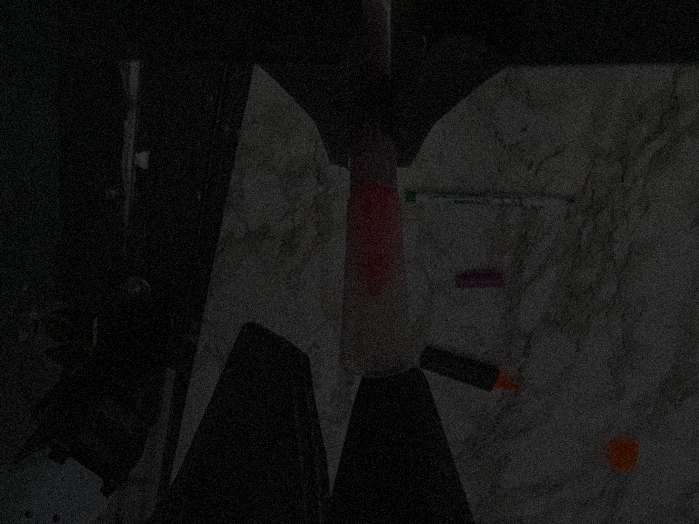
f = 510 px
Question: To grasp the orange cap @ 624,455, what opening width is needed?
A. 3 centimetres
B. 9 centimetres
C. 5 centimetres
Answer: A

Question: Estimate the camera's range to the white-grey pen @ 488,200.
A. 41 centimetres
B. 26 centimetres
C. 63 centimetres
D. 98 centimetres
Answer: A

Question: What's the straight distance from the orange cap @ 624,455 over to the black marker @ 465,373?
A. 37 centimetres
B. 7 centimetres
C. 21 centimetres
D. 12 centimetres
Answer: C

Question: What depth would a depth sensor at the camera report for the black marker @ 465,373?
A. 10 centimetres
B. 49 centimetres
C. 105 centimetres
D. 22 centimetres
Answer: B

